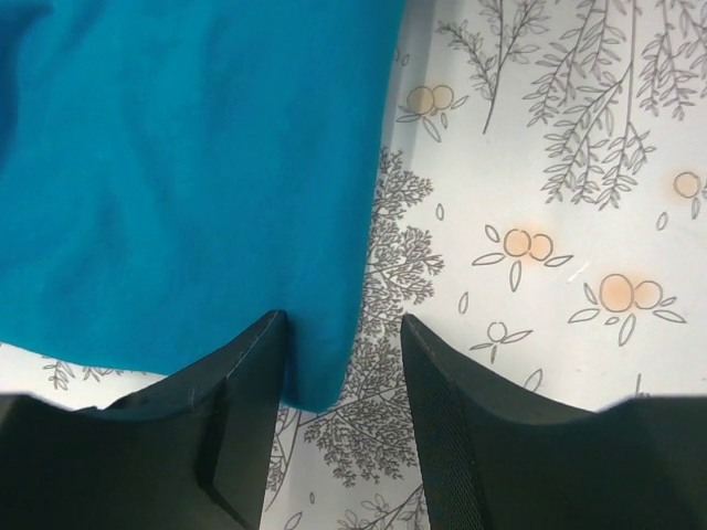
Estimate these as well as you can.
The surface at x=91, y=45 farther than the surface at x=449, y=508 by? [centimetres]
Answer:
The distance from the camera to the surface at x=91, y=45 exceeds that to the surface at x=449, y=508 by 7.9 cm.
Please report the distance between the lens and the surface at x=183, y=69. [centimetres]
Answer:
The depth of the surface at x=183, y=69 is 15.4 cm.
Less than 10 cm from the camera: is that where the surface at x=249, y=304 is?
Answer:
No
Please identify which of the surface at x=442, y=455 and the surface at x=506, y=314 is nearest the camera.
Answer:
Between the surface at x=442, y=455 and the surface at x=506, y=314, the one more in the foreground is the surface at x=442, y=455.
What's the range from the camera to the surface at x=333, y=263? [centimetres]
Answer:
The camera's distance to the surface at x=333, y=263 comes out to 15.2 cm.
Distance between the surface at x=449, y=508 and the surface at x=249, y=304 please
[centimetres]
Answer:
The distance of the surface at x=449, y=508 from the surface at x=249, y=304 is about 9.8 cm.
Give me the direct distance from the surface at x=333, y=263 to the surface at x=183, y=69. [centimetres]
Answer:
The distance separating the surface at x=333, y=263 and the surface at x=183, y=69 is roughly 8.8 cm.
